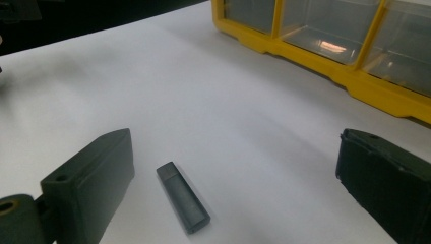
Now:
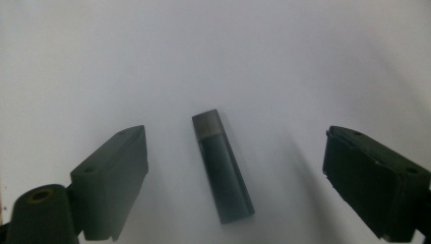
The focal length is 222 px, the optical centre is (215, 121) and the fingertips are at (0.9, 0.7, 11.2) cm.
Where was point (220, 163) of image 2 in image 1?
[179, 192]
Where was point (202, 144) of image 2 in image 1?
[165, 184]
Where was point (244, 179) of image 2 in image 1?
[200, 201]
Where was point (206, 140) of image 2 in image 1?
[168, 181]
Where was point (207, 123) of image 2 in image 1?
[167, 170]
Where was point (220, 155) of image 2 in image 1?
[179, 187]
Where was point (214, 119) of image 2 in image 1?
[171, 167]
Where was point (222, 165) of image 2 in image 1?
[181, 193]
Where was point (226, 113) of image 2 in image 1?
[180, 165]
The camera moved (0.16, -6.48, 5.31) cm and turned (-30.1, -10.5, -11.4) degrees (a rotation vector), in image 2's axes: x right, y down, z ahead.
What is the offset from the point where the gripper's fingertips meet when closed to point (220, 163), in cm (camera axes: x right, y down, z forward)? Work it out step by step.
Same point in image 1: (179, 192)
Lens distortion: small
With the camera's turn undone = (179, 192) rotated by (30.1, 10.5, 11.4) degrees = (220, 68)
Disparity in y = 68 − 163 = -95 px
Pixels from centre = 68 − 121 = -53 px
Depth = (focal length × move down − pixels from centre × move ahead) ÷ disparity = (222 × (-6.48) − (-53) × 5.31) ÷ (-95) = (-1438.56 − (-281.43)) ÷ (-95) = -1157.13 ÷ (-95) = 12.2 cm
Right of the camera = (x − centre x) × depth ÷ focal length = (220 − 215) × 12.2 ÷ 222 = 0.3 cm
Down from the camera = (y − centre y) × depth ÷ focal length = (163 − 121) × 12.2 ÷ 222 = 2.3 cm
Offset = (right, down, depth) − fingertips = (0.3, 2.3, 12.2) − (0.9, 0.7, 11.2) = (-0.6, 1.6, 1.0) cm
If I closed now, would that point be between the fingertips? no
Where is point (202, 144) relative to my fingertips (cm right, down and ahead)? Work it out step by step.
Same point in image 1: (165, 184)
Lens distortion: small
With the camera's turn undone = (165, 184) rotated by (30.1, 10.5, 11.4) degrees = (208, 58)
Disparity in y = 58 − 144 = -86 px
Pixels from centre = 58 − 121 = -63 px
Depth = (focal length × move down − pixels from centre × move ahead) ÷ disparity = (222 × (-6.48) − (-63) × 5.31) ÷ (-86) = (-1438.56 − (-334.53)) ÷ (-86) = -1104.03 ÷ (-86) = 12.8 cm
Right of the camera = (x − centre x) × depth ÷ focal length = (202 − 215) × 12.8 ÷ 222 = -0.7 cm
Down from the camera = (y − centre y) × depth ÷ focal length = (144 − 121) × 12.8 ÷ 222 = 1.3 cm
Offset = (right, down, depth) − fingertips = (-0.7, 1.3, 12.8) − (0.9, 0.7, 11.2) = (-1.6, 0.6, 1.6) cm
If I closed now, would that point be between the fingertips? maybe
